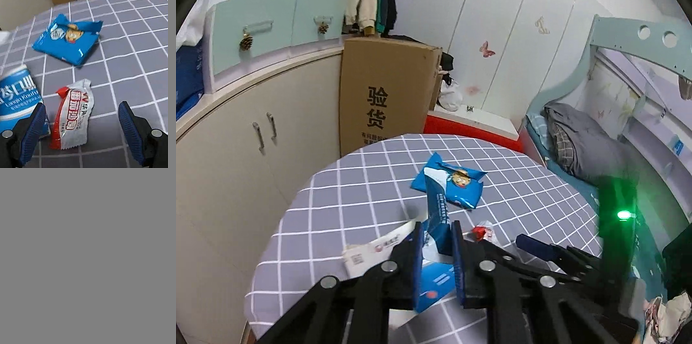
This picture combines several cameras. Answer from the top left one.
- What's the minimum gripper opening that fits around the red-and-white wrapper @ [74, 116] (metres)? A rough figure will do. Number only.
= 0.03
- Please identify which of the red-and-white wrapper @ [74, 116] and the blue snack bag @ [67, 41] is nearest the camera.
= red-and-white wrapper
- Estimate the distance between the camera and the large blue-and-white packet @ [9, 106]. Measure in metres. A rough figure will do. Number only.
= 0.15
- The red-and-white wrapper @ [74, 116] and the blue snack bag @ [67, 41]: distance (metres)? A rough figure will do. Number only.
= 0.10
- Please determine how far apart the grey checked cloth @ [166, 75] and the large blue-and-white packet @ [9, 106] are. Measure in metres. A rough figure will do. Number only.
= 0.18
